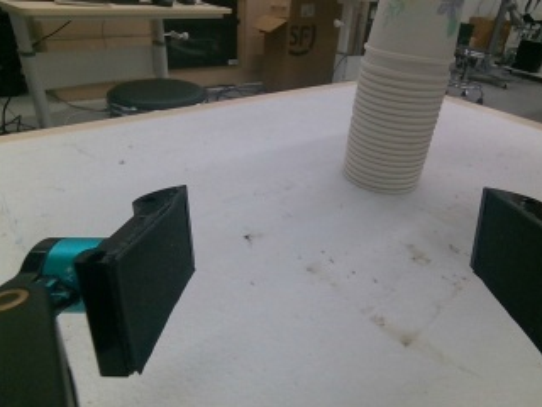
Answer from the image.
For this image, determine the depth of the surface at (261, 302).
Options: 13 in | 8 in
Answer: 8 in
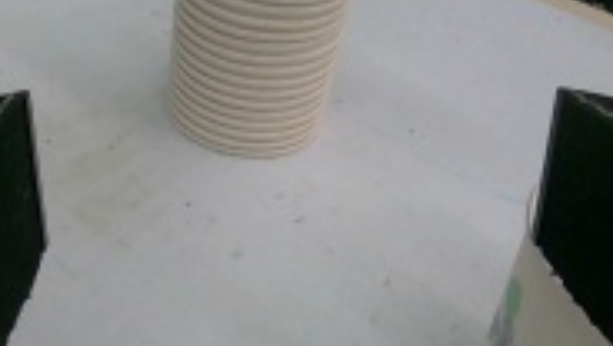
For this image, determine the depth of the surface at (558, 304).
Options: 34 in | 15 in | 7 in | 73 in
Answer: 7 in
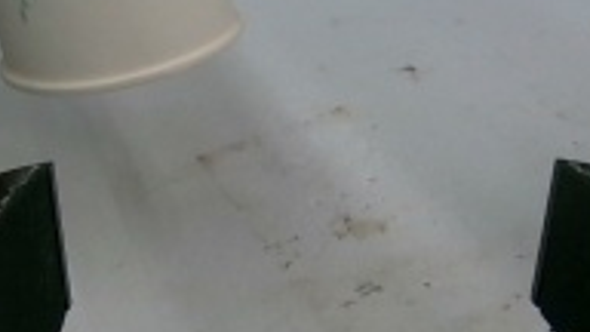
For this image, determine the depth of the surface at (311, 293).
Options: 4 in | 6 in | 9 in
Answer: 9 in
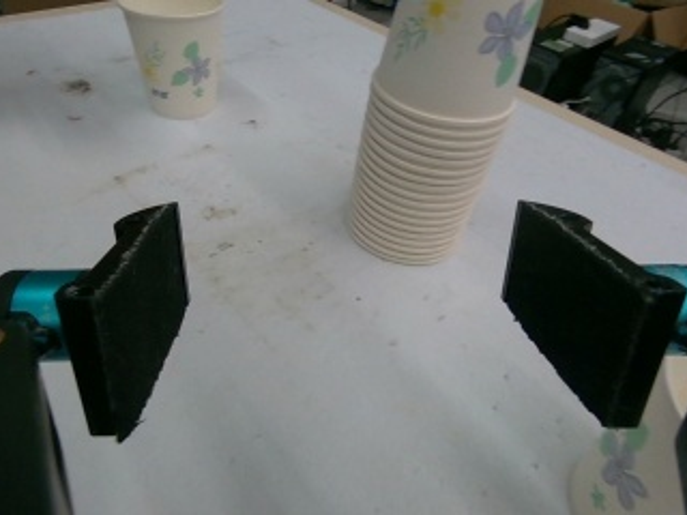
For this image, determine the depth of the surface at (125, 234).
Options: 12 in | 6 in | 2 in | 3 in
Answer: 3 in
